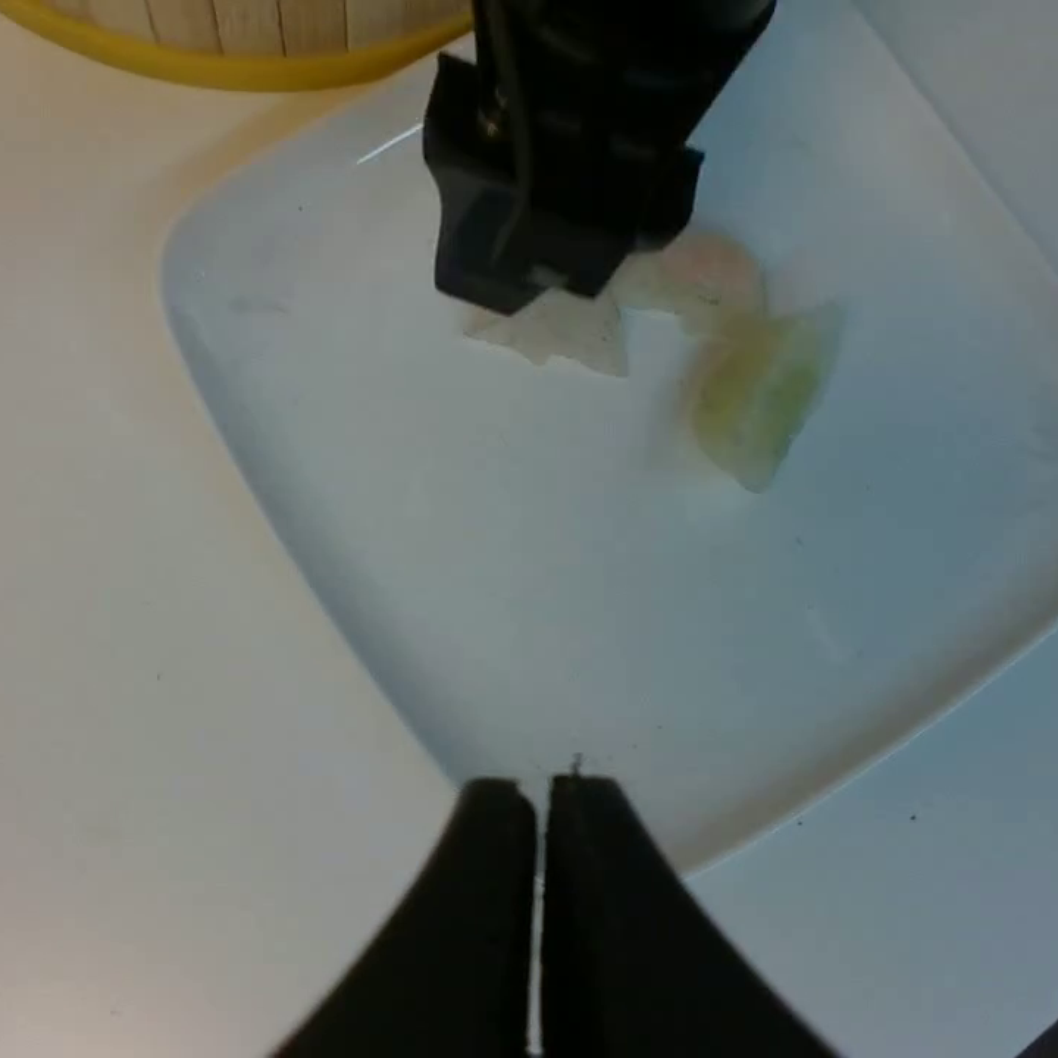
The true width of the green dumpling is 1.4in.
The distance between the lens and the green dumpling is 14.8in.
